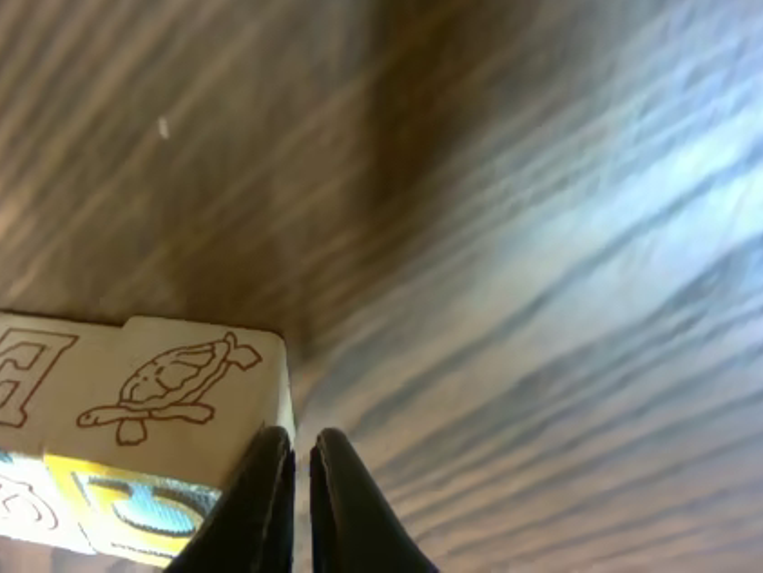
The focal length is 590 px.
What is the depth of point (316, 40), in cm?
7.2
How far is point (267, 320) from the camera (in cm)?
10.2
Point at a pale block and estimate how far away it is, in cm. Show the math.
Pixel: (167, 408)
Opposite edges: (77, 512), (255, 331)
Apparent span = sqrt((255 - 77)**2 + (512 - 331)**2) = 254 px
Actual span ~ 4.1 cm
Depth = focal length * actual span / apparent span = 590 * 4.1 / 254 = 9.5 cm
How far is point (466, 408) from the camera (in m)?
0.103
